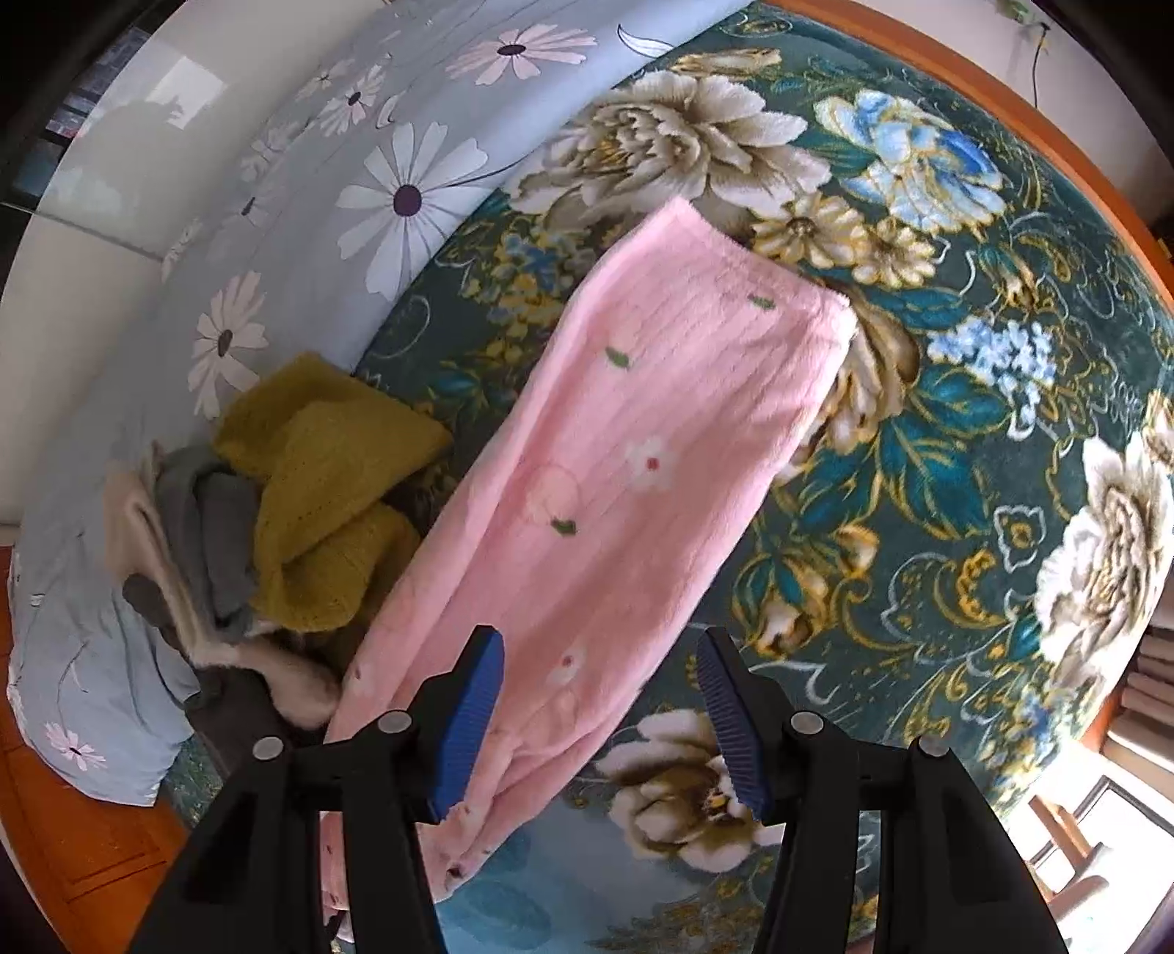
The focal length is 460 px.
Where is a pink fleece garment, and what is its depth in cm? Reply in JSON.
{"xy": [624, 470], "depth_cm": 28.4}
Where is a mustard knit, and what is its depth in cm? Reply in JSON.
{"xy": [331, 485], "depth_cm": 27.3}
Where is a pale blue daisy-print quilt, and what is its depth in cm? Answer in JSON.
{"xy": [353, 191], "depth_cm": 30.8}
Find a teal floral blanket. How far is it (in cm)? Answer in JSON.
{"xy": [954, 456], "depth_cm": 23.4}
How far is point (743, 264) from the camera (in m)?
0.265
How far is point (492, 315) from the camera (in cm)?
33.0
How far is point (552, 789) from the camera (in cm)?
28.7
